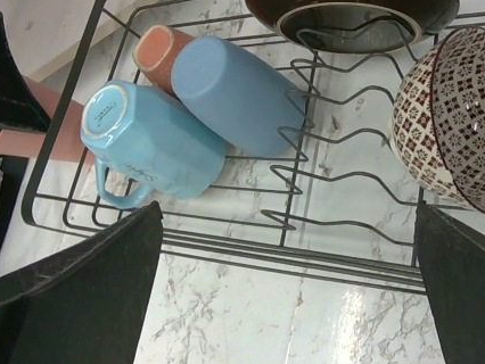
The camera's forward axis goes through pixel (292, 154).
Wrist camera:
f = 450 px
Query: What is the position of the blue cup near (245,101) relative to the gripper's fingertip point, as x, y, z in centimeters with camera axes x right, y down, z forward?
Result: [-3.4, -6.0, 18.5]
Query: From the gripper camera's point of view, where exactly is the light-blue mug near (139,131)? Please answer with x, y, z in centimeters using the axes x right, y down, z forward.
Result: [-11.7, -1.8, 33.8]
